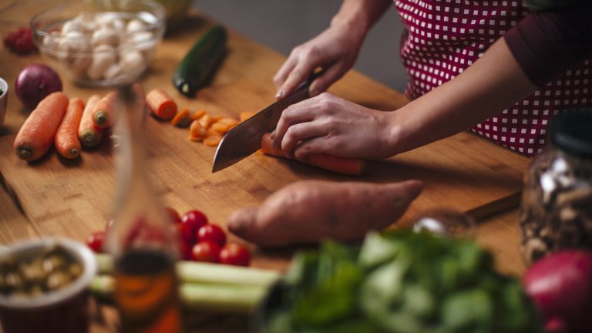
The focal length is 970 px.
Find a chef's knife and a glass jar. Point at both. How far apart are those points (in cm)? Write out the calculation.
Chef's knife: pixel (255, 129), depth ≈ 121.7 cm
Glass jar: pixel (560, 189), depth ≈ 93.1 cm
Difference across the image ≈ 31.2 cm
Depth difference = 121.7 - 93.1 = 28.6 cm
Total distance = √(difference across the image² + depth difference²) = √(31.2² + 28.6²) = 42.3 cm
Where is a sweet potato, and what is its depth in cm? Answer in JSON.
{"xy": [323, 211], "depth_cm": 102.6}
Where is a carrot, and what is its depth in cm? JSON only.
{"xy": [319, 159], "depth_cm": 119.3}
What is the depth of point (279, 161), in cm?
123.2
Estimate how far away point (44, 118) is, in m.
1.28
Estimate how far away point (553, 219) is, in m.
0.94
